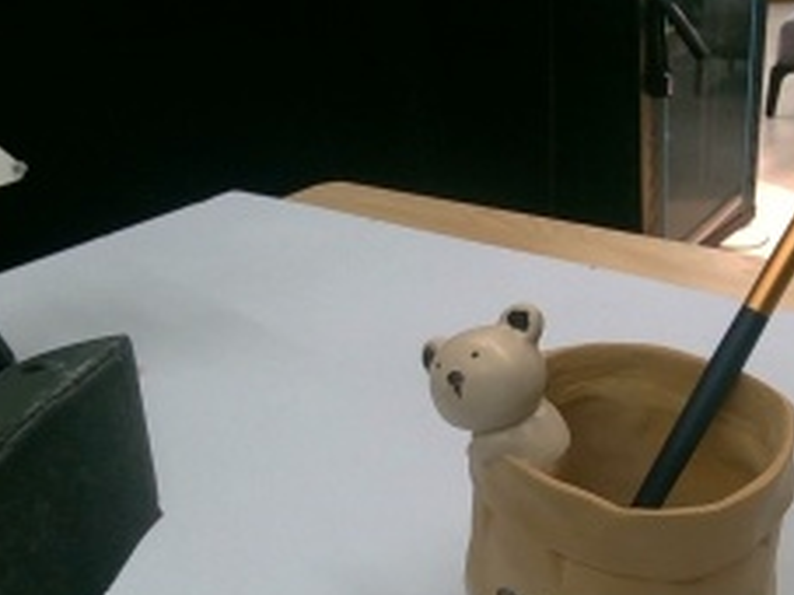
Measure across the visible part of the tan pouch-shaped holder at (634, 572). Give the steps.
Physical span ~ 7.3 cm
Opposite edges: (474, 493), (773, 567)
Apparent span = sqrt((773 - 474)**2 + (567 - 493)**2) = 308 px
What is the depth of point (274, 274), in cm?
50.7
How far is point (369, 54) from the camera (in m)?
1.507
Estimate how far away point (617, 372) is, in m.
0.215
